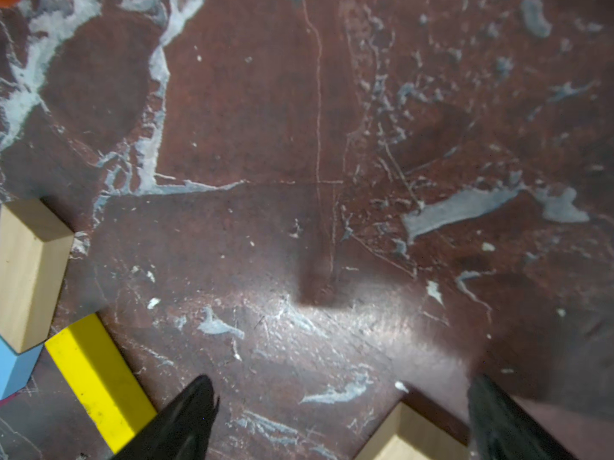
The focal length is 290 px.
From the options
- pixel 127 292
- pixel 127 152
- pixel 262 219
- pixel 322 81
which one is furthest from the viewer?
pixel 127 292

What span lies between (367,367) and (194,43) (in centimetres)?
13.0

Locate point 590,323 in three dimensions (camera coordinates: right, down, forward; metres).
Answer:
(0.084, 0.026, 0.076)

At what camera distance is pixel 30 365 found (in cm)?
21.9

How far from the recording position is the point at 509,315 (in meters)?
0.086

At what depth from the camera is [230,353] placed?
0.466 feet

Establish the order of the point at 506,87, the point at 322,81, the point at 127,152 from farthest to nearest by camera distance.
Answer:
1. the point at 127,152
2. the point at 322,81
3. the point at 506,87

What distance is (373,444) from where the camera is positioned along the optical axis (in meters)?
0.114

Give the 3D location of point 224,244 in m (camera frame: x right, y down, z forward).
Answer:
(-0.034, 0.005, 0.126)

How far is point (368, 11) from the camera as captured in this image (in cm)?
8.1

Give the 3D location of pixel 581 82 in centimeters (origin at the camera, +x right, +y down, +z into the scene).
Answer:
(6.9, -3.5, 6.4)

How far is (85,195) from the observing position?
15.5 cm

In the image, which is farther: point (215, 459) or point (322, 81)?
point (215, 459)

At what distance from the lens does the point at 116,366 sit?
0.173m

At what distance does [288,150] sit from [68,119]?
0.371 ft

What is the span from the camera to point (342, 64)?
0.289 feet

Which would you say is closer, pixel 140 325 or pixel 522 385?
pixel 522 385

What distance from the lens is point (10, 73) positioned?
15.4cm

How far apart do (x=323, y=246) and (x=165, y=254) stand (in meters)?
0.080

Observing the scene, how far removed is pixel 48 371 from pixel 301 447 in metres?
0.189

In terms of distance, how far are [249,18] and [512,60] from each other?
81mm

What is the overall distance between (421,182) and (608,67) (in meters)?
0.051

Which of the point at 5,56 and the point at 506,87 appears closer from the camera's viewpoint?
the point at 506,87
